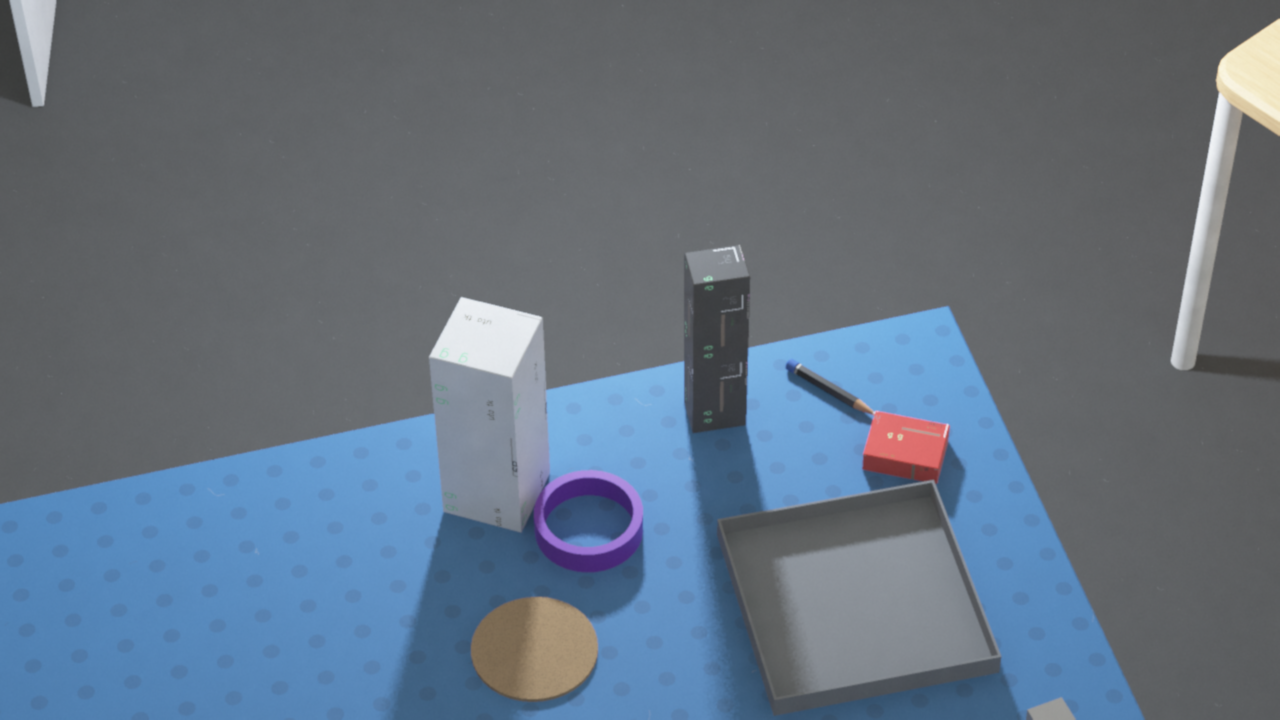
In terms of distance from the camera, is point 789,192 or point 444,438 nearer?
point 444,438

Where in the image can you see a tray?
[856,597]

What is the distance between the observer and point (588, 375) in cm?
352.5

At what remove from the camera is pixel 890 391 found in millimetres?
2621

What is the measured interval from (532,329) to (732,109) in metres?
1.473

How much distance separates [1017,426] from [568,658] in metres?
1.167

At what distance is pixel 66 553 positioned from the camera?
98.67 inches

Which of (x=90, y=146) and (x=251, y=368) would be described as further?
(x=90, y=146)

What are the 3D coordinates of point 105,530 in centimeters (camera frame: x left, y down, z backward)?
(45.3, 14.5, -252.3)

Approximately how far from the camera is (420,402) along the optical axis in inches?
137.76

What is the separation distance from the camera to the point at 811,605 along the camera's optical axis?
8.064 feet

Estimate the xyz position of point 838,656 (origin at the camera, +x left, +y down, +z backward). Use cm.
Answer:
(-16.2, 24.1, -242.2)

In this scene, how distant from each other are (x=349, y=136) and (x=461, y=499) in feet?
4.515

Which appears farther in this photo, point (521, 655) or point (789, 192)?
point (789, 192)

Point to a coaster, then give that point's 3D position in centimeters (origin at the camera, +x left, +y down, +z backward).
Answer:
(534,649), at (8.6, 23.6, -242.9)

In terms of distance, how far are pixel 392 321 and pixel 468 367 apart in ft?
3.998

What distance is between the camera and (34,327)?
358.7 centimetres

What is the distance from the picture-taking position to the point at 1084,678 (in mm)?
2409

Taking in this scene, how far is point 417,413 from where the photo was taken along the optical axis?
3487mm
